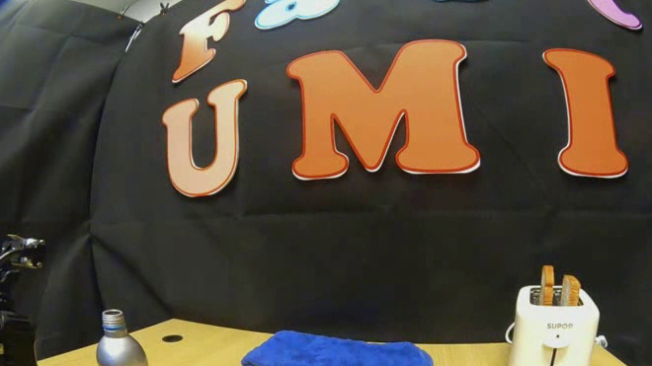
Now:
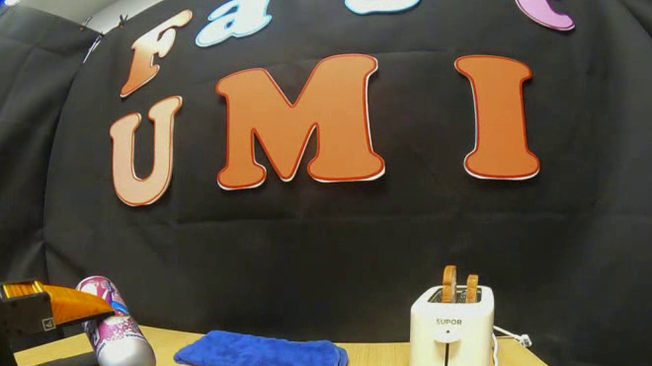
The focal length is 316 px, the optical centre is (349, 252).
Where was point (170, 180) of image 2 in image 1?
[235, 169]
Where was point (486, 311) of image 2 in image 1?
[594, 314]
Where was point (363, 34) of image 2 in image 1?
[443, 20]
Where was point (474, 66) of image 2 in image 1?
[562, 59]
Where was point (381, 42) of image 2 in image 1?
[464, 30]
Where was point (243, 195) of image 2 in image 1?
[321, 186]
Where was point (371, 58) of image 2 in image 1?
[458, 45]
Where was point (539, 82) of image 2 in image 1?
[621, 79]
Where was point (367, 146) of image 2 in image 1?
[461, 136]
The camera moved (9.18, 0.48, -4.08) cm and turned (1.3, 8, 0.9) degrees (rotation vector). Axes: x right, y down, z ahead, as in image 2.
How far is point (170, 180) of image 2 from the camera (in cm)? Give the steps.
In image 1: (235, 169)
Lens distortion: too large to triangulate
Estimated depth: about 71.7 cm
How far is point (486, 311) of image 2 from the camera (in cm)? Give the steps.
In image 1: (594, 314)
Lens distortion: too large to triangulate
Estimated depth: about 40.3 cm
